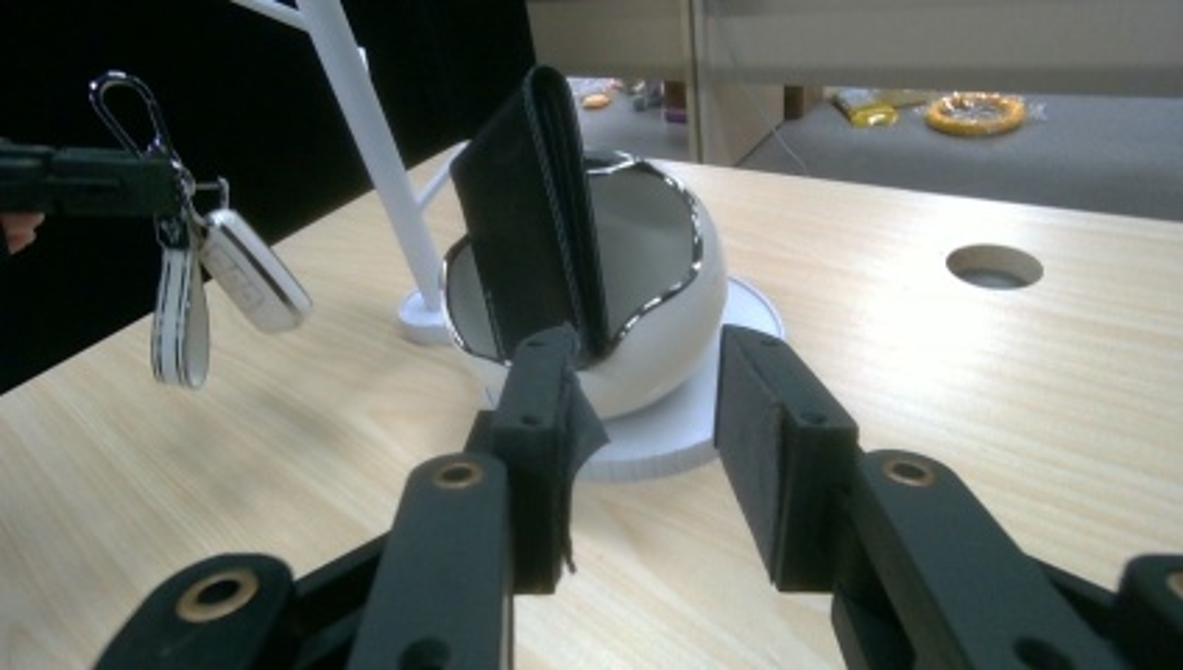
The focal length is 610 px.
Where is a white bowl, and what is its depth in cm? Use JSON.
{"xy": [654, 227], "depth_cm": 31.2}
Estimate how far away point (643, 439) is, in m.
0.280
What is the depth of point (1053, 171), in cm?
168.1
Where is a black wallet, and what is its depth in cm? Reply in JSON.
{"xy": [520, 174], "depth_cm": 24.0}
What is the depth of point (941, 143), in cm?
191.3
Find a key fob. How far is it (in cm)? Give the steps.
Pixel: (249, 272)
Edge pixels: (204, 218), (294, 325)
Apparent span = sqrt((294 - 204)^2 + (325 - 218)^2) = 140 px
Physical span: about 6.5 cm
Distance = focal length * physical span / apparent span = 610 * 6.5 / 140 = 28.3 cm
